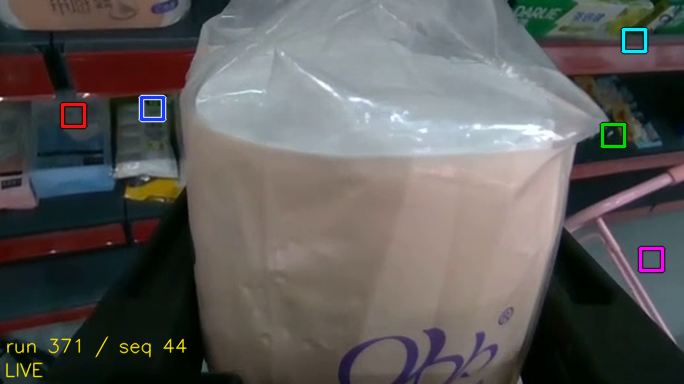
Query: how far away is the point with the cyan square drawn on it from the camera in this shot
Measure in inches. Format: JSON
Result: {"answer_in": 22.2}
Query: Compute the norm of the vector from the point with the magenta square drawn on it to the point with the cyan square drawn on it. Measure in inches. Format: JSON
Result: {"answer_in": 53.2}
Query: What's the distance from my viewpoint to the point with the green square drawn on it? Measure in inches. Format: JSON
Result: {"answer_in": 42.4}
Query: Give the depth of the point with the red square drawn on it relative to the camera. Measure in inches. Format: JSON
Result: {"answer_in": 27.6}
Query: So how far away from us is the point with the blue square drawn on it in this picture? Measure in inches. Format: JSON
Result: {"answer_in": 30.1}
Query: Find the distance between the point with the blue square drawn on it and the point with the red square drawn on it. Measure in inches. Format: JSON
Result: {"answer_in": 5.1}
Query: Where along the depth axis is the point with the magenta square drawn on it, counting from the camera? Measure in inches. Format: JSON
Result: {"answer_in": 63.6}
